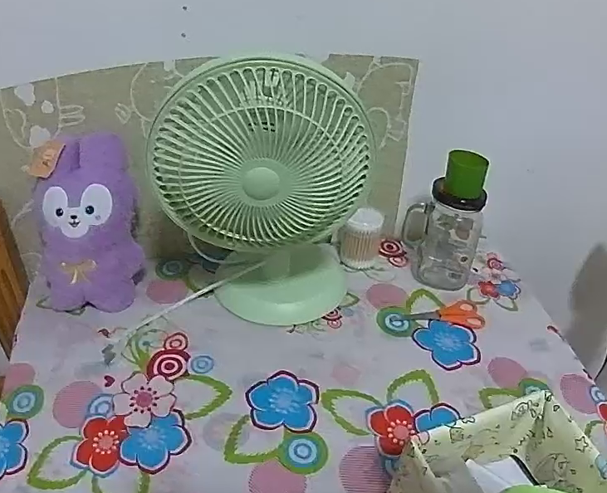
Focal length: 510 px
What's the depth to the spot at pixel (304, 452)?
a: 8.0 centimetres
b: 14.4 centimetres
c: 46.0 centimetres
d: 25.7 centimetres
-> c
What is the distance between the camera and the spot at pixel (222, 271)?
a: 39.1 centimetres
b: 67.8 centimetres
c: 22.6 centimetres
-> b
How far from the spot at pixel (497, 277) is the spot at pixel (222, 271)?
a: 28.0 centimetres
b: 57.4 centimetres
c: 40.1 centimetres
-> c
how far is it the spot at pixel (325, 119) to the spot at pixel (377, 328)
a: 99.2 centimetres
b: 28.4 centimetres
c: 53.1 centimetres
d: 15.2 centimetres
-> b
